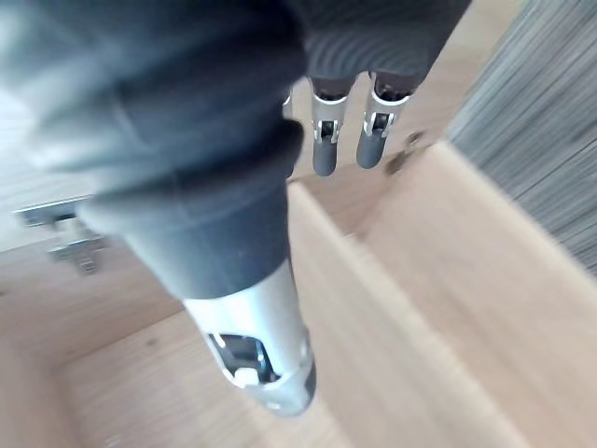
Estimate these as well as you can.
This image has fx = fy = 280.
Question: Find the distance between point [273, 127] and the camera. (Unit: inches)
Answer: 2.4 inches

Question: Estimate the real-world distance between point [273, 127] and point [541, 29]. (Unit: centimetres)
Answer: 65.8 centimetres

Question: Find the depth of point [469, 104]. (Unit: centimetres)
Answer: 56.9 centimetres

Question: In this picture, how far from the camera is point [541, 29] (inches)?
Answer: 17.9 inches

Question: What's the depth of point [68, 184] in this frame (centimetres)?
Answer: 23.7 centimetres

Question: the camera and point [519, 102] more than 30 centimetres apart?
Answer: yes

